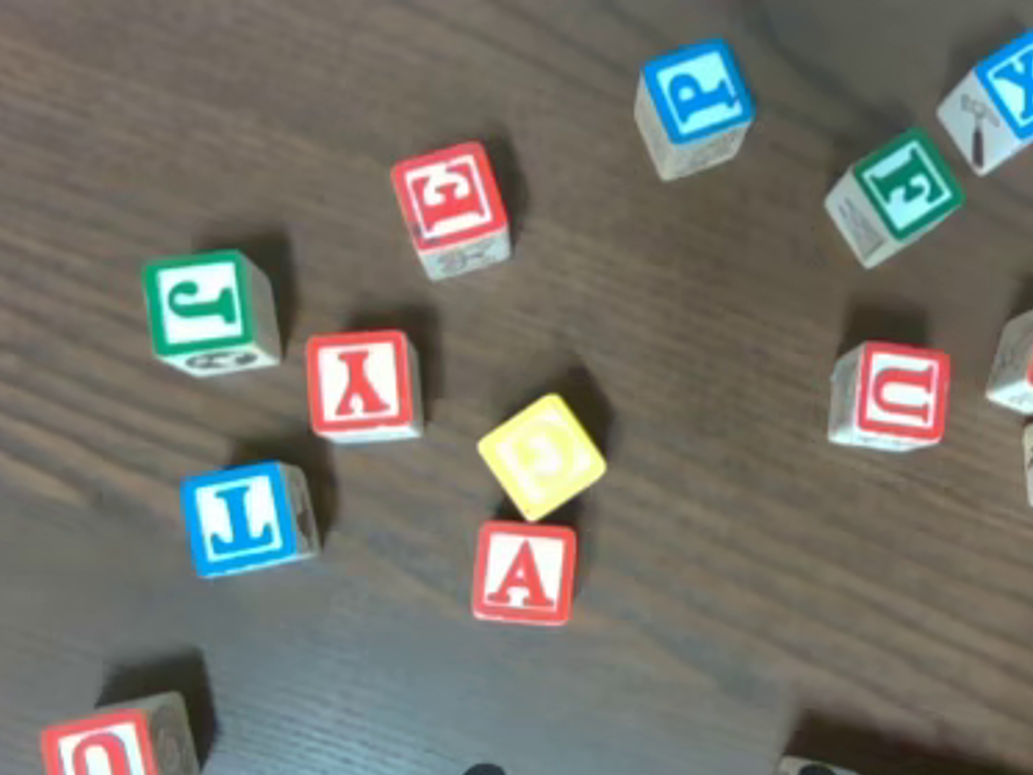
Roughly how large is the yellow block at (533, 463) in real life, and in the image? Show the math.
True size: about 3.1 cm
Edge pixels: (501, 486), (583, 429)
Apparent size = sqrt((583 - 501)^2 + (486 - 429)^2) = 100 px
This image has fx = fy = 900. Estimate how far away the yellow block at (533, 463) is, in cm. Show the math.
Depth = focal length * true size / apparent size = 900 * 3.1 / 100 = 27.9 cm
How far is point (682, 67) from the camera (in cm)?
29.1
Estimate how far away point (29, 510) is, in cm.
29.5
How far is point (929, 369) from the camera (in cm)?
29.5
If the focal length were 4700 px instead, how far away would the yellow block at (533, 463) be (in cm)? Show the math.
Depth = focal length * true size / apparent size = 4700 * 3.1 / 100 = 145.7 cm
